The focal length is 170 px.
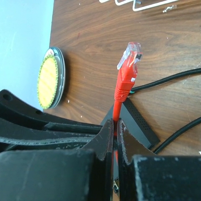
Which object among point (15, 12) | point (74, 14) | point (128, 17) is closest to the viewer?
point (128, 17)

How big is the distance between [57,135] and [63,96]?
40.6 cm

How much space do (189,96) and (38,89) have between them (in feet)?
1.79

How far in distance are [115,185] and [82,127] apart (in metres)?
0.20

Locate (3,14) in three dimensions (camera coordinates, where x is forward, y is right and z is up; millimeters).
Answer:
(584, -321, 286)

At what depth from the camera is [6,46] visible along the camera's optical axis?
0.61 m

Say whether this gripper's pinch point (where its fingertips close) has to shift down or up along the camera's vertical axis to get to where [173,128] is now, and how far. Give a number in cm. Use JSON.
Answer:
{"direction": "down", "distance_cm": 2.0}

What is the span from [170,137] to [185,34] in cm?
14.7

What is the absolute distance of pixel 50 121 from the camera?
159mm

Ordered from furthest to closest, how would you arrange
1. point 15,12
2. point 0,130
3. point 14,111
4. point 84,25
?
point 15,12 → point 84,25 → point 14,111 → point 0,130

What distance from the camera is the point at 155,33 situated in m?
0.26

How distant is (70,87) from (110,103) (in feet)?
0.64

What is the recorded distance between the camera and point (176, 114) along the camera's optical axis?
8.84 inches

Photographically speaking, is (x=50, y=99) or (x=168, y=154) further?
(x=50, y=99)

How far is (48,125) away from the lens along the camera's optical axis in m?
0.15

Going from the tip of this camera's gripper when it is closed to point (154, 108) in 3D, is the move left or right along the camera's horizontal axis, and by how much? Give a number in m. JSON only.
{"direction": "right", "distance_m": 0.071}

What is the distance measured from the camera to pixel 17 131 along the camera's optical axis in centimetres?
13.7

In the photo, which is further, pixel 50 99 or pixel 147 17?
pixel 50 99

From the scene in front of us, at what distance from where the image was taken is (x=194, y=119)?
0.669ft

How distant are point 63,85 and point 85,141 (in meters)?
0.37

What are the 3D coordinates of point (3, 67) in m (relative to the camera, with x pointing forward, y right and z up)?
(0.620, -0.343, 0.115)

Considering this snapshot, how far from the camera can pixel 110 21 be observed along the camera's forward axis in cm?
35.5

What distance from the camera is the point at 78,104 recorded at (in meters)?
0.46

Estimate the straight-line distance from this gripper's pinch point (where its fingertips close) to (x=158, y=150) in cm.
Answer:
13.2

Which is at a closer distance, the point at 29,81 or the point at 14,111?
the point at 14,111

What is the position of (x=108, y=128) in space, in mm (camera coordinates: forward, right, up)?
(122, 6, -21)

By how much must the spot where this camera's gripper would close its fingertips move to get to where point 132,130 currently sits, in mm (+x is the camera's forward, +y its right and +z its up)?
(111, 37, -28)
